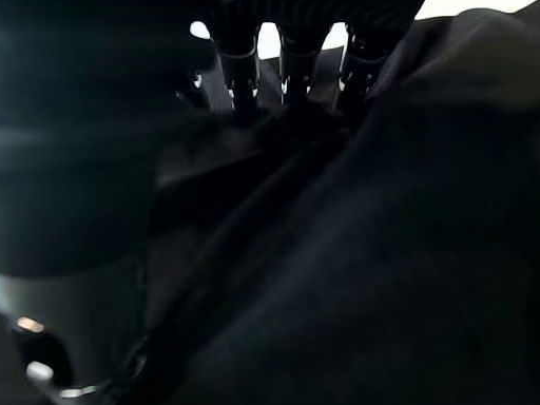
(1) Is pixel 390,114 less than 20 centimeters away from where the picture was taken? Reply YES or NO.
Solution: YES
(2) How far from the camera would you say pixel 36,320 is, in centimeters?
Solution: ~6.1 centimeters
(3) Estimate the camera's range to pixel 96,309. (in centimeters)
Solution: ~6.4 centimeters
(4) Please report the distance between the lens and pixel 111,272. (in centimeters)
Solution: ~6.3 centimeters
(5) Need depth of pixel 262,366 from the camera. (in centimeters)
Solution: ~9.2 centimeters
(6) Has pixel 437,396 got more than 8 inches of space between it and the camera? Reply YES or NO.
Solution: NO
